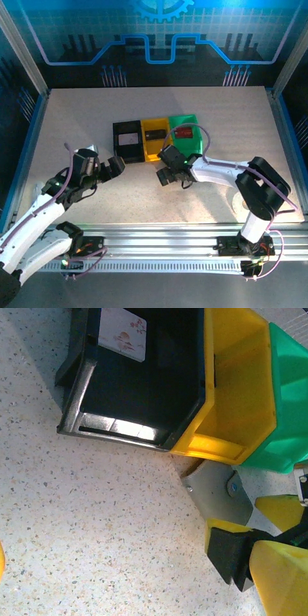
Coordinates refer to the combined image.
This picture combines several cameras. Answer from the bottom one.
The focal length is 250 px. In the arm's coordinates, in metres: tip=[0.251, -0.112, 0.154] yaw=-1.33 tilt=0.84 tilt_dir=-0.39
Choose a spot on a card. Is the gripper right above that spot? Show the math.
Card: pixel (123, 334)
Where the gripper would land: (33, 524)
Offset right in the image ≈ 0.079 m
Offset up in the image ≈ 0.206 m
Image right, in the arm's axes = (cos(yaw), sin(yaw)) = (cos(-1.33), sin(-1.33)) = (0.238, -0.971)
Image up, in the arm's axes = (-sin(yaw), cos(yaw)) = (0.971, 0.238)
Move = offset right × image right + offset up × image up = 0.079 × (0.238, -0.971) + 0.206 × (0.971, 0.238) = (0.219, -0.028) m
Goal = tip + move = (0.251, -0.112) + (0.219, -0.028) = (0.470, -0.140) m
Length of the move = √(0.219² + (-0.028)²) = 0.221 m
Lined up (within 0.02 m)? 0.221 ≥ 0.02, so no
